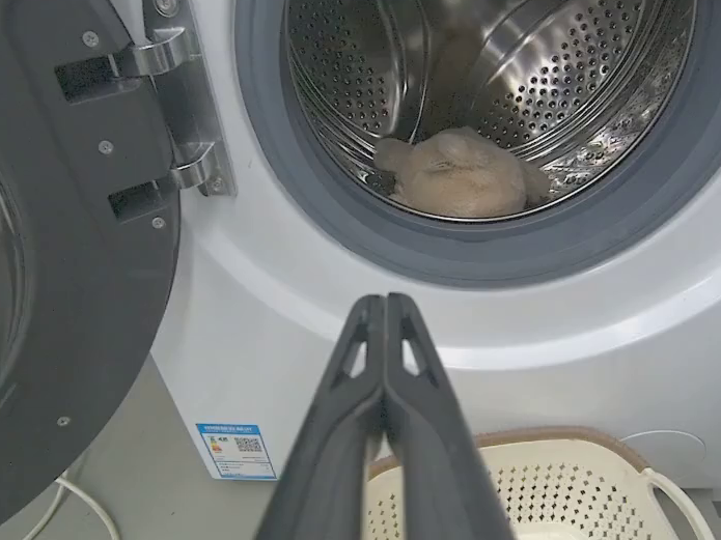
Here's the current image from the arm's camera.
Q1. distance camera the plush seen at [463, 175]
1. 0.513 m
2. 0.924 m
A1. 1. 0.513 m

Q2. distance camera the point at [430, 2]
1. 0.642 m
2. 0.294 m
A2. 1. 0.642 m

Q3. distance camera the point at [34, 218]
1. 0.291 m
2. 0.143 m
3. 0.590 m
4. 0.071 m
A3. 1. 0.291 m

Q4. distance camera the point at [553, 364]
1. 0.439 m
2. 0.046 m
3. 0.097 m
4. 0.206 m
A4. 1. 0.439 m

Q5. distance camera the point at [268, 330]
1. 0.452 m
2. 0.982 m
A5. 1. 0.452 m

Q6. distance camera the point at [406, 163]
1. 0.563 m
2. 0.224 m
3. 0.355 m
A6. 1. 0.563 m

